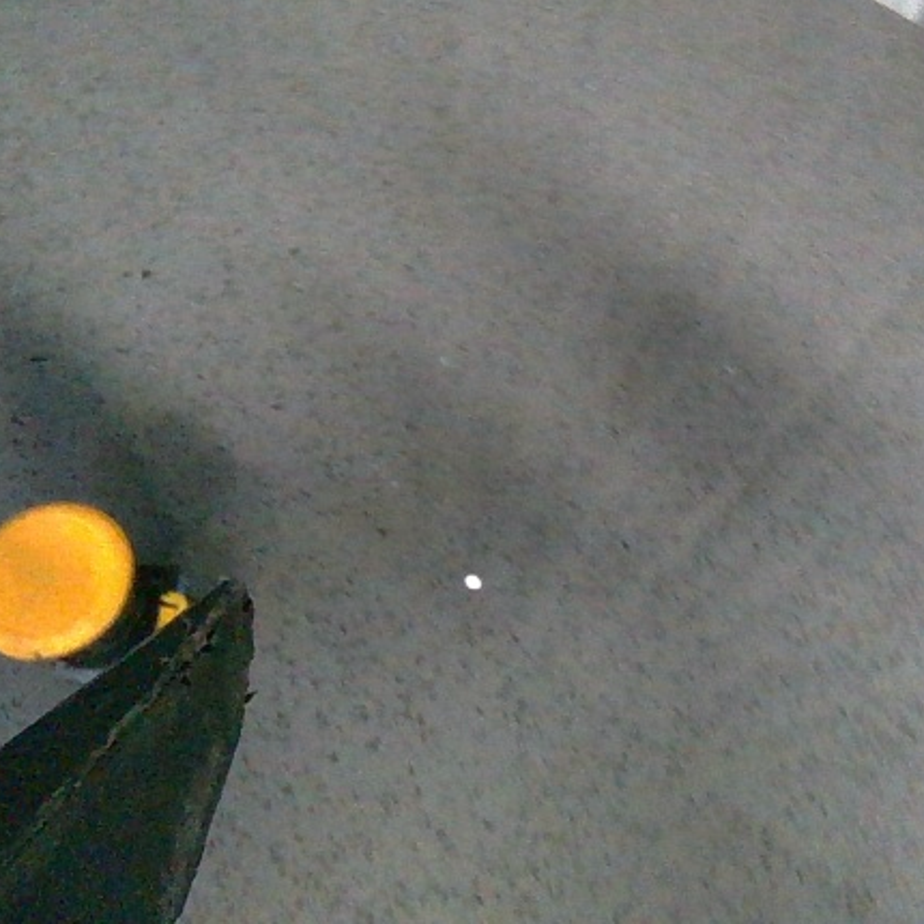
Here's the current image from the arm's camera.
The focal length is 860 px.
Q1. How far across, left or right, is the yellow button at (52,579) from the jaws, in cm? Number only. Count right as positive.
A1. -12.5

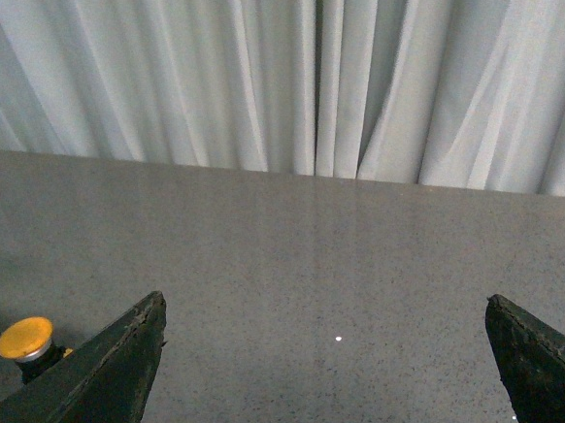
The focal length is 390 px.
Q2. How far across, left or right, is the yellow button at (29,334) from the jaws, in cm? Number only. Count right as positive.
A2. -21.5

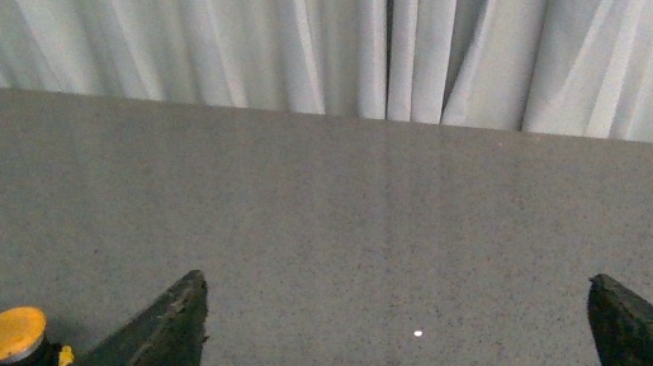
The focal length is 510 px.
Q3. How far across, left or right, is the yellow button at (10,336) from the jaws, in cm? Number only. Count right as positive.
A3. -21.3

